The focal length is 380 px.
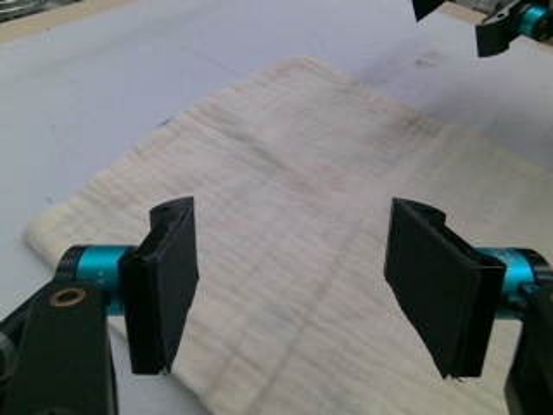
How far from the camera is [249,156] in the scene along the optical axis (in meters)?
0.267

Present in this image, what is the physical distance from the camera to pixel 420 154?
0.297m

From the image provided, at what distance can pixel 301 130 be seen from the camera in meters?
0.297

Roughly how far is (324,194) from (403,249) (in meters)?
0.158

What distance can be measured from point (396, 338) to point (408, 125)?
0.193 metres

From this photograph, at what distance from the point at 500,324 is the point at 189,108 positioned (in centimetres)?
25.2

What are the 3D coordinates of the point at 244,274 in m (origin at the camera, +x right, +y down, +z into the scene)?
(-0.018, 0.036, 0.204)

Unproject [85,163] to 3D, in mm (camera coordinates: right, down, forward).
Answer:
(-126, -29, 240)

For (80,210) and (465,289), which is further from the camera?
(80,210)

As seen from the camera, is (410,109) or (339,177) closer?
(339,177)

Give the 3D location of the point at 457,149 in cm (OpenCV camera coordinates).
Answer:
(14.4, -4.6, 30.8)

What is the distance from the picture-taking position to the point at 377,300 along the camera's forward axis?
0.205m

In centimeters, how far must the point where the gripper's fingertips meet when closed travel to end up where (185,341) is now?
9.5

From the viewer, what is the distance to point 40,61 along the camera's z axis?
311 millimetres

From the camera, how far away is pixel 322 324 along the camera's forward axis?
191 mm

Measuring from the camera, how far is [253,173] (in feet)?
0.840

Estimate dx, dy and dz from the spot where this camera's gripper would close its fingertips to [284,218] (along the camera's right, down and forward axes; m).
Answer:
(0.001, 0.000, 0.120)

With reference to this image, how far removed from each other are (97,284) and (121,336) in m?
0.113

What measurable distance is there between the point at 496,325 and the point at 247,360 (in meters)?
0.135

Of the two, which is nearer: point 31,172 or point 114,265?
point 114,265

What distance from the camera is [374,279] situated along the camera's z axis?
21.4 centimetres

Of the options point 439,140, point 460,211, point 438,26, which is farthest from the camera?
point 438,26

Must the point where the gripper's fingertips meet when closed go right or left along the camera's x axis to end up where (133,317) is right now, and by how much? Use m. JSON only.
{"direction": "left", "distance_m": 0.031}

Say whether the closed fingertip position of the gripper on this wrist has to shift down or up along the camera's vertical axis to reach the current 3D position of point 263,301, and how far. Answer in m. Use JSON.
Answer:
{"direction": "down", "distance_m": 0.041}

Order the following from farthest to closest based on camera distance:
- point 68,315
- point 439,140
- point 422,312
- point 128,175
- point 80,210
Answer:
point 439,140 → point 128,175 → point 80,210 → point 422,312 → point 68,315

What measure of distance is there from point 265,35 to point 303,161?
0.201m

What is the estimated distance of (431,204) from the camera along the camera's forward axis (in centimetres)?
26.1
